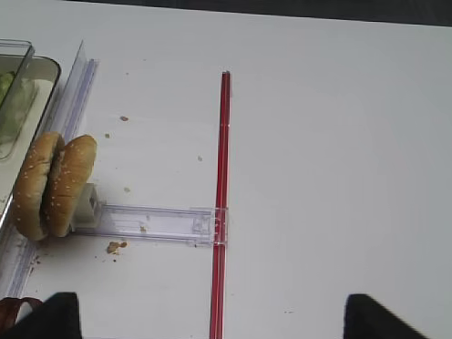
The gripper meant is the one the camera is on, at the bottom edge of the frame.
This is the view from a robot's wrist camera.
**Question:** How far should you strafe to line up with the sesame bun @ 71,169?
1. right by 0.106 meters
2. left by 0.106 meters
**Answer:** 2. left by 0.106 meters

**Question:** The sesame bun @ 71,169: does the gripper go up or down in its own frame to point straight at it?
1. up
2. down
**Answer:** 2. down

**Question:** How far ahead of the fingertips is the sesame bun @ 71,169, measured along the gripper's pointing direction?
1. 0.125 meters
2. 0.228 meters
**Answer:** 2. 0.228 meters

